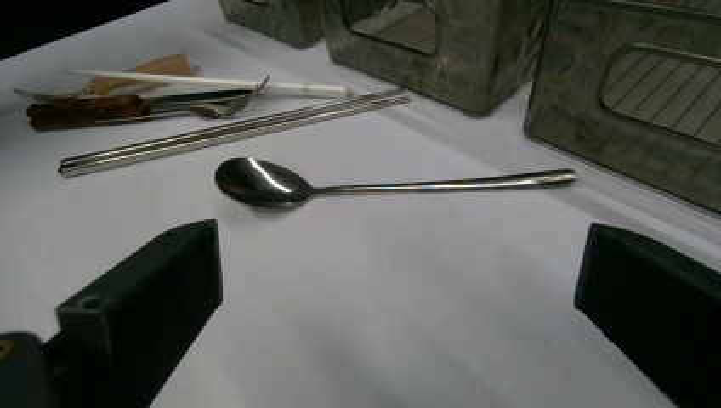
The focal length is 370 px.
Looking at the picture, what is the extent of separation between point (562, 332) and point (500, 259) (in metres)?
0.036

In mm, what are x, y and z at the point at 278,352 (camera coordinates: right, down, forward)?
(-32, 59, 145)

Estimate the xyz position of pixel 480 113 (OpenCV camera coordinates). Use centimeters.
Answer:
(7.3, -5.6, 22.5)

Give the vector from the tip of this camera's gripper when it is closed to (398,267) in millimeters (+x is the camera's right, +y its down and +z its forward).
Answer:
(8, 21, 50)

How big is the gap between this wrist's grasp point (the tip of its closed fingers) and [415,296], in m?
0.053

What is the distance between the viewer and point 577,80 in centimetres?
17.2

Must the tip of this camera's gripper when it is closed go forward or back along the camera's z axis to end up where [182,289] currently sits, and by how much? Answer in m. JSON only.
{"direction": "back", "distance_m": 0.037}

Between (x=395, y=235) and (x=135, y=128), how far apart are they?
0.743 feet

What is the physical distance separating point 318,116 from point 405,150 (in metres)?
0.070

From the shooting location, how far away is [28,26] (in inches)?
18.43

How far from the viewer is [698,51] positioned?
136 millimetres

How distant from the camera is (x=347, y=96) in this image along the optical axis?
264mm

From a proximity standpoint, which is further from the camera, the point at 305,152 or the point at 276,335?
the point at 305,152

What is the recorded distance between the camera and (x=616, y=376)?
0.399ft

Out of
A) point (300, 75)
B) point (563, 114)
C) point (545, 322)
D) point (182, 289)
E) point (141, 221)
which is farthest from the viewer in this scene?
point (300, 75)

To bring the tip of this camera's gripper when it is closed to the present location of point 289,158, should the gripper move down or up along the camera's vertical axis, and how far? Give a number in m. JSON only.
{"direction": "up", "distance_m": 0.034}

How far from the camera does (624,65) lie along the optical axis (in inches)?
9.40

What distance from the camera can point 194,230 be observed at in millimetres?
84

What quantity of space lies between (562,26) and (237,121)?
0.672 ft

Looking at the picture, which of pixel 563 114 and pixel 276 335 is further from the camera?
pixel 563 114

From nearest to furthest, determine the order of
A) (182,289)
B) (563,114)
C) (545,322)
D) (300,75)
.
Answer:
(182,289), (545,322), (563,114), (300,75)

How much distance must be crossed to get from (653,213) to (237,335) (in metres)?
0.187

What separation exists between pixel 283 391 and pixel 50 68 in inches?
17.48

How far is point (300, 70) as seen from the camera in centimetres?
30.2

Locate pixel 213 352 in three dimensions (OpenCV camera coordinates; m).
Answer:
(-0.059, 0.060, 0.149)

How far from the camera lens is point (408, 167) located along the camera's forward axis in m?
0.205

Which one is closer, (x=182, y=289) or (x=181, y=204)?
(x=182, y=289)
